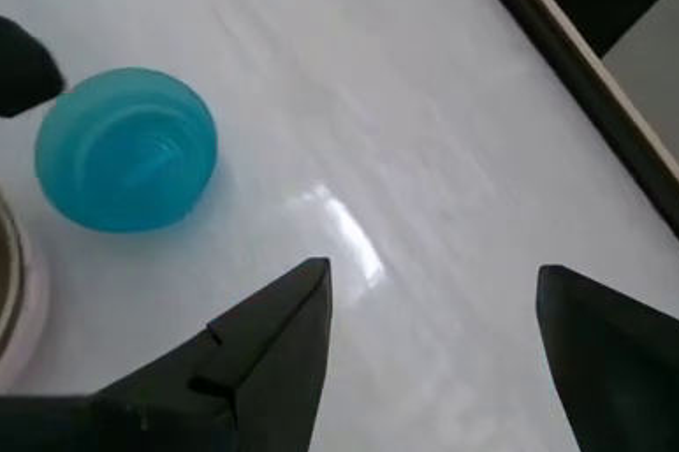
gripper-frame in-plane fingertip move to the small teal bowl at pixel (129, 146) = Left: 0.20 m; down: 0.06 m
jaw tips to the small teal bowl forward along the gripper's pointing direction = 0.31 m
